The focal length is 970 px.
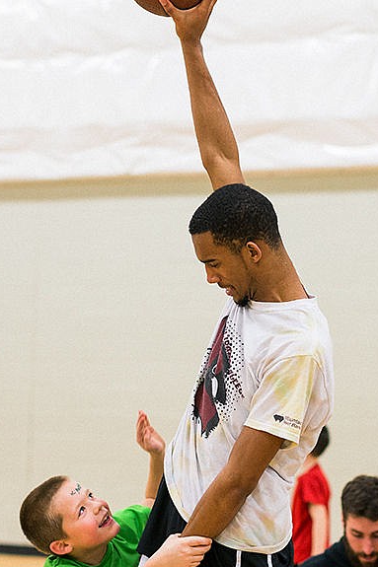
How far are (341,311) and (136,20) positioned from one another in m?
2.58

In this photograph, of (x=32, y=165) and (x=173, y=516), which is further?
(x=32, y=165)

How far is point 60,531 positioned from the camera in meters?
2.72

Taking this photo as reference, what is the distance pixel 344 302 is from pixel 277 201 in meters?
0.83

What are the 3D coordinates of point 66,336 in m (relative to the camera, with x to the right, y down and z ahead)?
(-0.89, 0.39, 7.04)

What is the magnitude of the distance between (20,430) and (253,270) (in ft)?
16.6

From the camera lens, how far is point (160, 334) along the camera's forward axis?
6849 mm

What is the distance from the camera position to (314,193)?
6608mm

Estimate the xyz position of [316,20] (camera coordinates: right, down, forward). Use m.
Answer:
(0.87, -1.81, 6.63)

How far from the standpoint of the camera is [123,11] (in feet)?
23.1

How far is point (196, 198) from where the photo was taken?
6.84 m

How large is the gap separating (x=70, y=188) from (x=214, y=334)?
186 inches

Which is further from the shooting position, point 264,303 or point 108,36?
point 108,36

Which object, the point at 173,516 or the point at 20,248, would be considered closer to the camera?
the point at 173,516

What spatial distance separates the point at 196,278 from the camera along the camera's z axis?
6806mm

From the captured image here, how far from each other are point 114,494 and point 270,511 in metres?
4.60

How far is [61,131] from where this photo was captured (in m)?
7.06

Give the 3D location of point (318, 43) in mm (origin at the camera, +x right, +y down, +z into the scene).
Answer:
(883, -1638, 6608)

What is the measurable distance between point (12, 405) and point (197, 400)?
4.85 metres

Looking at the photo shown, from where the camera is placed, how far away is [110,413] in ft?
22.7

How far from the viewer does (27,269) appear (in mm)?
7189
